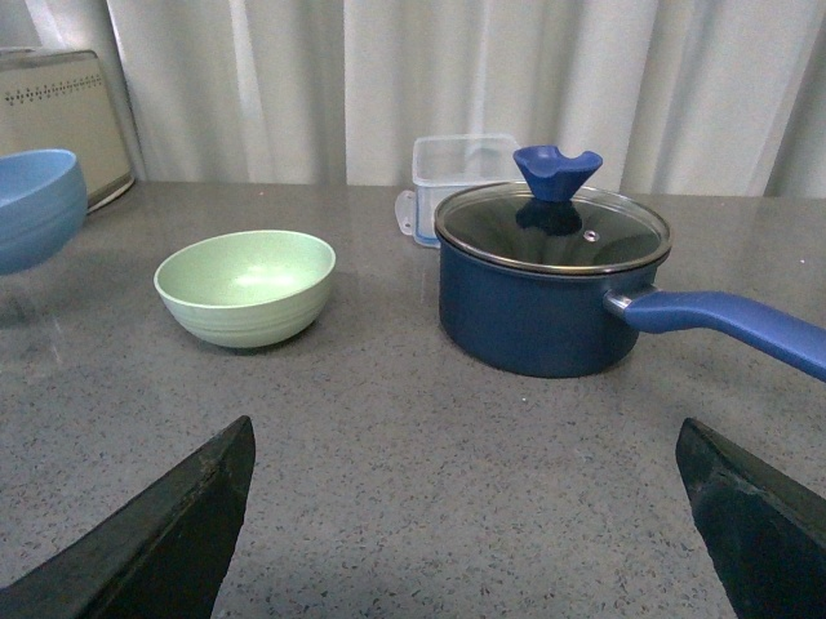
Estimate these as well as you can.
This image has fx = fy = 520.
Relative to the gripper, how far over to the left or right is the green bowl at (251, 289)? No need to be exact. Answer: 0.15 metres to the left
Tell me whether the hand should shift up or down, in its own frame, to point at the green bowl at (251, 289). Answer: down
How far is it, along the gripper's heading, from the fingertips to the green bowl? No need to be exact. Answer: 0.32 metres
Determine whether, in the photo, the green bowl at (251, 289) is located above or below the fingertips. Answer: above
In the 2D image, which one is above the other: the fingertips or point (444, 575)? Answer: the fingertips
